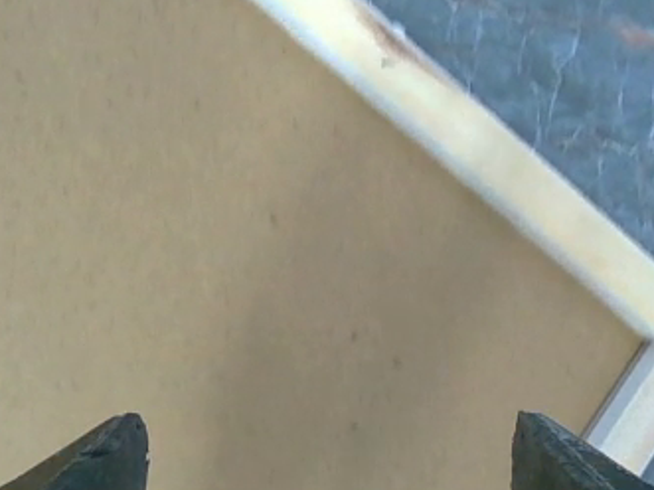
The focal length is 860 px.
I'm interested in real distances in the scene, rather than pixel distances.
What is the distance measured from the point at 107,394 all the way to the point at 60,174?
54 millimetres

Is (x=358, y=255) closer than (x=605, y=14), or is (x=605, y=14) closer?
(x=358, y=255)

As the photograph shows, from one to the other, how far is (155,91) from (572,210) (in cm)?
11.6

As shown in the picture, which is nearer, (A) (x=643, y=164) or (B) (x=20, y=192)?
(B) (x=20, y=192)

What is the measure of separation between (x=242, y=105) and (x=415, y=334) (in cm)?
7.6

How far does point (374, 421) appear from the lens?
0.227m

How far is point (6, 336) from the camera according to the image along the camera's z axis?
20.4 centimetres

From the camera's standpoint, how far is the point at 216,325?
0.713 feet

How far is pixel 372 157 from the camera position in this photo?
0.230 metres

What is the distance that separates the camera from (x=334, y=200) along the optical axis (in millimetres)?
227

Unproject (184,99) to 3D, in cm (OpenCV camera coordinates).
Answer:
(-3.5, -3.6, 21.7)

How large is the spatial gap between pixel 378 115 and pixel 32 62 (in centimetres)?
8.7

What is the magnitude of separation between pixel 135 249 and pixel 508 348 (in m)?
0.105

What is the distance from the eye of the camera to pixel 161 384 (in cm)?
21.3

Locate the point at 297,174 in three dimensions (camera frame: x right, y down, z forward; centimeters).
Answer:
(-0.8, -1.8, 22.4)

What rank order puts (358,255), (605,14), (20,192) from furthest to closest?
(605,14) > (358,255) > (20,192)

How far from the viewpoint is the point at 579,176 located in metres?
0.246

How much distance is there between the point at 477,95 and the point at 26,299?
130 mm

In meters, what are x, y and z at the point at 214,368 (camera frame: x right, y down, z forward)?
(-0.029, 0.032, 0.216)

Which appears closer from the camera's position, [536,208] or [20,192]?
[20,192]

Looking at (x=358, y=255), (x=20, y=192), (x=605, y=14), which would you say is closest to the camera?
(x=20, y=192)

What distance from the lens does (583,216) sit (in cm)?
23.8

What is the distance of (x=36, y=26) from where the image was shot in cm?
20.9
